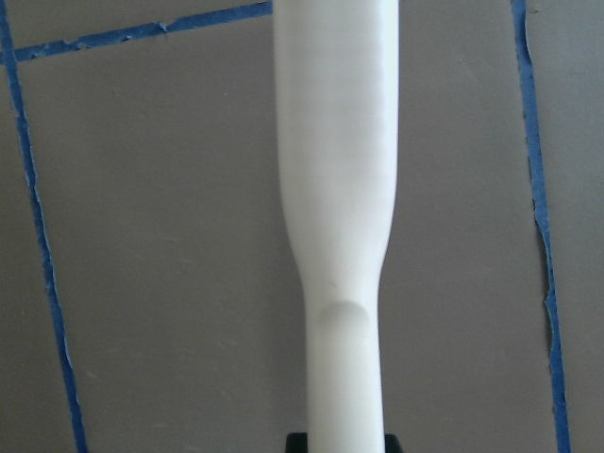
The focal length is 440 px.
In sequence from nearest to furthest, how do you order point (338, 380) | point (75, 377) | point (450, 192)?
1. point (338, 380)
2. point (450, 192)
3. point (75, 377)

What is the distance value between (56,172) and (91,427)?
21.7 cm

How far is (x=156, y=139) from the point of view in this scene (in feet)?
1.138

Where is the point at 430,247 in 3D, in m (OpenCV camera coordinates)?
(0.100, 0.018, 0.343)

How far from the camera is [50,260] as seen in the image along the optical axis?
14.16 inches

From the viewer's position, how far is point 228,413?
0.363m

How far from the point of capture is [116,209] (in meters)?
0.353

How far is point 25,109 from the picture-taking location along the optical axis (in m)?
0.350

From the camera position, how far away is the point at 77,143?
13.78 inches

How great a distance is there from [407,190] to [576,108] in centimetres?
14.0

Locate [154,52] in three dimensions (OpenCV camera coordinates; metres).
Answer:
(-0.116, -0.135, 0.341)

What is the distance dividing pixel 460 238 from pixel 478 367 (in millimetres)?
106

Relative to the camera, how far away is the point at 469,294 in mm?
345

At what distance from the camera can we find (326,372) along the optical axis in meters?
0.116

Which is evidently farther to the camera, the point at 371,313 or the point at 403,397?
the point at 403,397

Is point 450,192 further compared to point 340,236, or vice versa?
point 450,192

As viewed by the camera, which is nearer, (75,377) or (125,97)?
(125,97)

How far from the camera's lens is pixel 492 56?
0.328 meters

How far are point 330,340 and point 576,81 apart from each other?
12.64 inches

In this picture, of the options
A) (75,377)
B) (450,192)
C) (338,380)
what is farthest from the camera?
(75,377)

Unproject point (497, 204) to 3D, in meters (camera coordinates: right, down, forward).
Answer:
(0.151, -0.016, 0.338)

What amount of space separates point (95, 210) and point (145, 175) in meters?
0.051

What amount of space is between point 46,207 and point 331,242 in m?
0.323
